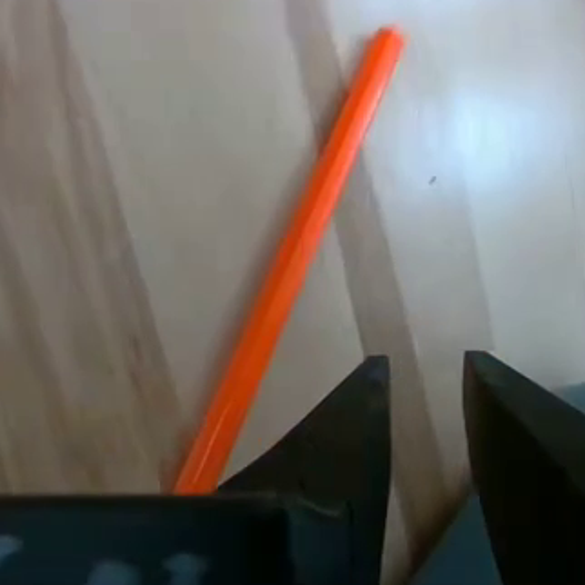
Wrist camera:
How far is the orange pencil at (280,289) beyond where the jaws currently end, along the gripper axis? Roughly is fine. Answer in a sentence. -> Moving straight along its axis, the tool tip reaches the level of the orange pencil at (280,289) after 2 centimeters.
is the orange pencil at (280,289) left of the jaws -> Yes
